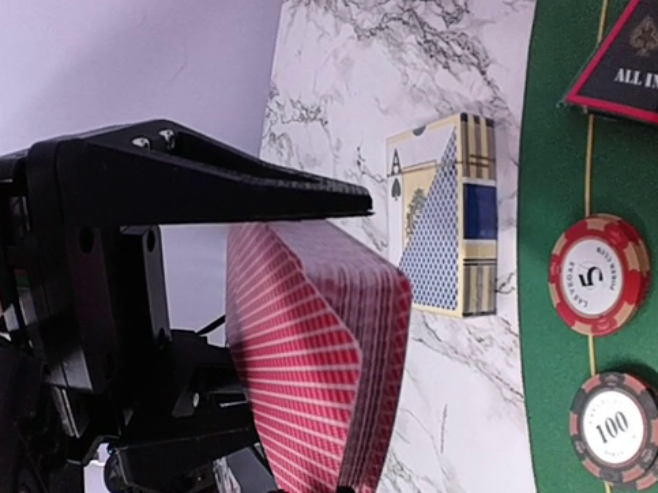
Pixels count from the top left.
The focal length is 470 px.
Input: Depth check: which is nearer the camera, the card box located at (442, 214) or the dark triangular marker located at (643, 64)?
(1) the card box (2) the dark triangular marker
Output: (2) the dark triangular marker
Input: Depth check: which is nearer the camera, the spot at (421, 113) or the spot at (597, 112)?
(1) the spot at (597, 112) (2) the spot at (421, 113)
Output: (1) the spot at (597, 112)
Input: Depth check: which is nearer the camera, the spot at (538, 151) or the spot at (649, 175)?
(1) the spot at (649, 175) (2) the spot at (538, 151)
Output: (1) the spot at (649, 175)
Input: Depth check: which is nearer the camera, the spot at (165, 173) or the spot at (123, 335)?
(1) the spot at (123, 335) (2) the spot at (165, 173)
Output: (2) the spot at (165, 173)
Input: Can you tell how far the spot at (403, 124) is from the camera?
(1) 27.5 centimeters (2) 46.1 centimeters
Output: (1) 27.5 centimeters
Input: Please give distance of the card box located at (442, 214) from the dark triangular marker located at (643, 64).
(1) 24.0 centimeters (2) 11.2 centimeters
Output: (2) 11.2 centimeters
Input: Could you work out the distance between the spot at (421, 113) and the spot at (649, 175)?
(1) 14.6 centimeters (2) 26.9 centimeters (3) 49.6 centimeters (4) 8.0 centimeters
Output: (1) 14.6 centimeters
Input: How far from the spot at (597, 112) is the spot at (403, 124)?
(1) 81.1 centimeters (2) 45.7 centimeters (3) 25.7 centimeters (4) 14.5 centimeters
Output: (4) 14.5 centimeters
